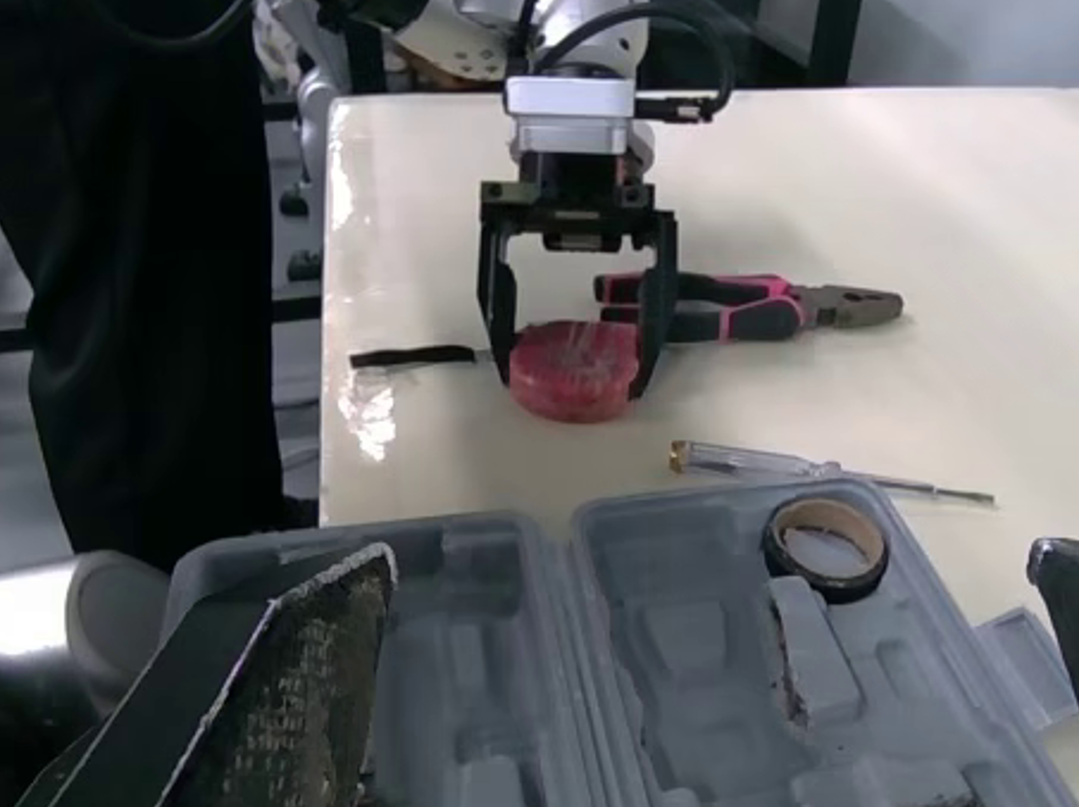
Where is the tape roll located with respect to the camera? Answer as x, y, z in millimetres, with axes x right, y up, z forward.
(68, 1, 338)

